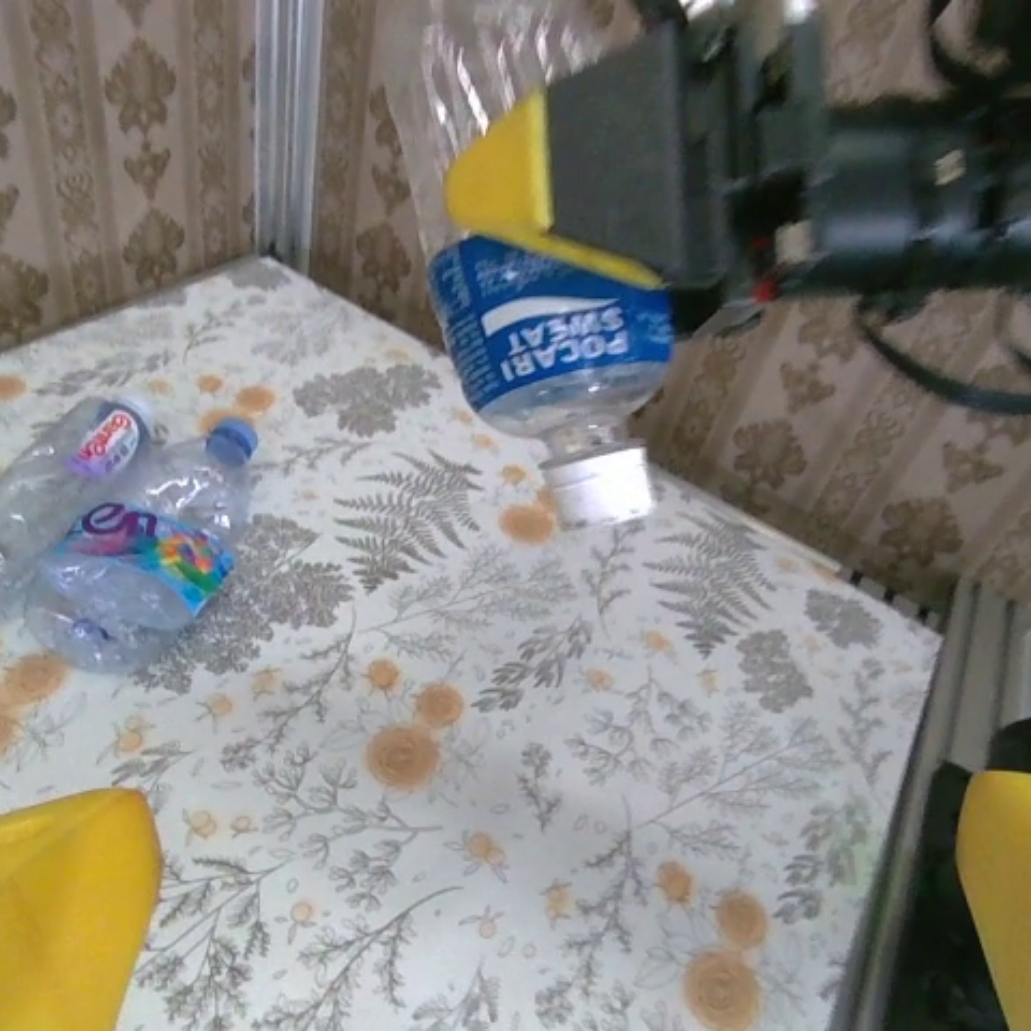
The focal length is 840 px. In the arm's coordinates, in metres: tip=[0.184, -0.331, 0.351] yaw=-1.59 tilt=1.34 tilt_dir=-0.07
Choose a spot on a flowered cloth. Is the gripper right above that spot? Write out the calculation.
Flowered cloth: at (550, 709)
Spot straight below the gripper: below the image
Gap right in the image ≈ 0.076 m
Gap up in the image ≈ 0.269 m
Image right, in the arm's axes = (cos(yaw), sin(yaw)) = (cos(-1.59), sin(-1.59)) = (-0.019, -1.000)
Image up, in the arm's axes = (-sin(yaw), cos(yaw)) = (1.000, -0.019)
Move = gap right × image right + gap up × image up = 0.076 × (-0.019, -1.000) + 0.269 × (1.000, -0.019) = (0.268, -0.081) m
New position = tip + move = (0.184, -0.331) + (0.268, -0.081) = (0.452, -0.412) m
Length of the move = √(0.268² + (-0.081)²) = 0.280 m
Lined up (within 0.02 m)? 0.280 ≥ 0.02, so no
